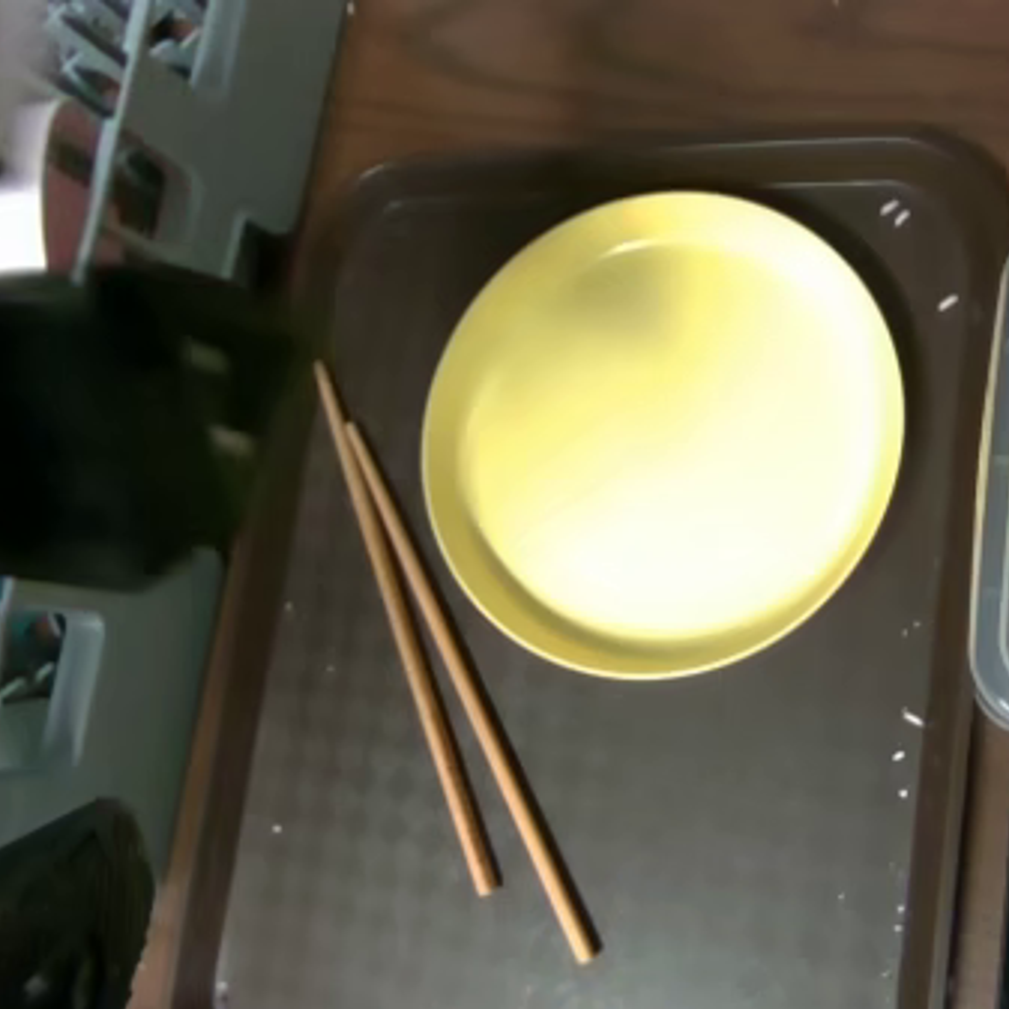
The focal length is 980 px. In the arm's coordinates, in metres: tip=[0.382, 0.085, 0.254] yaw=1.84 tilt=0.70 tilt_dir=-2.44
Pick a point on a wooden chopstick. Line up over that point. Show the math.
Wooden chopstick: pixel (438, 738)
Where the gripper would land: (864, 776)
Error right in the picture ≈ -0.164 m
Error up in the picture ≈ 0.011 m
Picture right, in the arm's axes = (cos(yaw), sin(yaw)) = (cos(1.84), sin(1.84)) = (-0.266, 0.964)
Picture up, in the arm's axes = (-sin(yaw), cos(yaw)) = (-0.964, -0.266)
Move = error right × picture right + error up × picture up = -0.164 × (-0.266, 0.964) + 0.011 × (-0.964, -0.266) = (0.033, -0.161) m
Goal = tip + move = (0.382, 0.085) + (0.033, -0.161) = (0.415, -0.076) m
Length of the move = √(0.033² + (-0.161)²) = 0.164 m
Lined up before the move (within 0.02 m)? 0.164 ≥ 0.02, so no
